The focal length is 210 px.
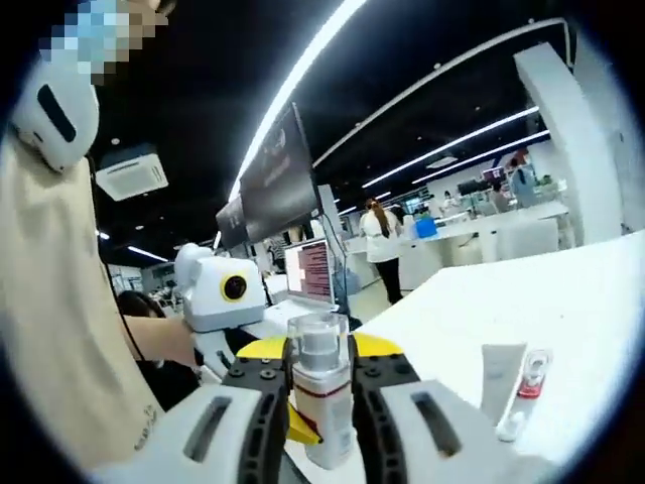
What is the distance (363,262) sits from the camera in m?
4.022

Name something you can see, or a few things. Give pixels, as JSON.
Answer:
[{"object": "tube", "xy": [501, 378]}]

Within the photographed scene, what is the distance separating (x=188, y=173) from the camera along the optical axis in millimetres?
2701

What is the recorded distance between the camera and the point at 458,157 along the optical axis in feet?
14.135

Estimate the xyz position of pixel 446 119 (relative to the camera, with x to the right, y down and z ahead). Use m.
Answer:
(2.286, -2.212, 2.861)

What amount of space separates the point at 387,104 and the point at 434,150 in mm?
2337

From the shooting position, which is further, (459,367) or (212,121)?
(212,121)

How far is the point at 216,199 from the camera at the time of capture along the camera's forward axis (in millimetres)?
3857

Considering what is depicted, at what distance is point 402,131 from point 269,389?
4.113 metres

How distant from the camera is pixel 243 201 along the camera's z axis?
0.993 metres

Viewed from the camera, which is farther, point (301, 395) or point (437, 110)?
point (437, 110)

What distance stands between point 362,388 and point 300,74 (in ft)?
6.488

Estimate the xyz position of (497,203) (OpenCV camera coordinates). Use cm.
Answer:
(309.8, -67.5, 271.1)

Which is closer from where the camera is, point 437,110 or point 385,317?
point 385,317

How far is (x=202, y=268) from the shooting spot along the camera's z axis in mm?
158

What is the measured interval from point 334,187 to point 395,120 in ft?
8.370

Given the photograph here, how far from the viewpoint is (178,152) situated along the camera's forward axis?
7.018 ft

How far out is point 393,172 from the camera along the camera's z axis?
489.3cm
